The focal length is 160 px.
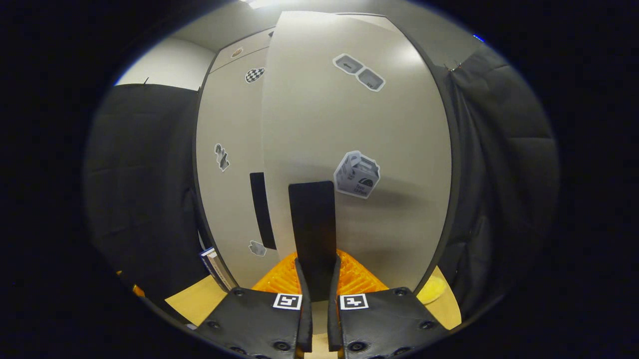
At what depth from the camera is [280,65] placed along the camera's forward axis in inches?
5.03

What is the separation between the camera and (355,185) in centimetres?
14.1

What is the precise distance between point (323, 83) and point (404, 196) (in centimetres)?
14.7

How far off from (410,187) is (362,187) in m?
0.048

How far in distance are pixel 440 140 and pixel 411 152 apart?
1.56 inches

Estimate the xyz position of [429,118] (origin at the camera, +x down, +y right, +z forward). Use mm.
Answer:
(-74, 109, 122)

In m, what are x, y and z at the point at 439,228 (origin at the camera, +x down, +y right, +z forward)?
(0.057, 0.132, 0.137)

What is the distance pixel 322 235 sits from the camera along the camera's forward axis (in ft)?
0.379

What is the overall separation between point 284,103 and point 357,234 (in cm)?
16.3

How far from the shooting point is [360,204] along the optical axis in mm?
144

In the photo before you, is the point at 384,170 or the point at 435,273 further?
the point at 435,273

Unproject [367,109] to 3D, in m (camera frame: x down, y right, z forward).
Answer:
(-0.077, 0.042, 0.128)

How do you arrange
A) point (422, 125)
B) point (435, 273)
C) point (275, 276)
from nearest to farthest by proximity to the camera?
point (275, 276)
point (422, 125)
point (435, 273)

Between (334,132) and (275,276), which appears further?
(334,132)

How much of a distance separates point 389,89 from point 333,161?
0.101 meters

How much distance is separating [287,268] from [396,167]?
0.132 metres

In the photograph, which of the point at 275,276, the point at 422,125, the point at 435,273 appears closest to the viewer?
the point at 275,276

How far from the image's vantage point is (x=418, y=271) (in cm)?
15.1

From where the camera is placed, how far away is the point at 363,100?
12.7cm

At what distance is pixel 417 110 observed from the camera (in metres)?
0.123

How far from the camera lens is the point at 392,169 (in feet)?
0.445

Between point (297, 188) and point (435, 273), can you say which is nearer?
point (297, 188)
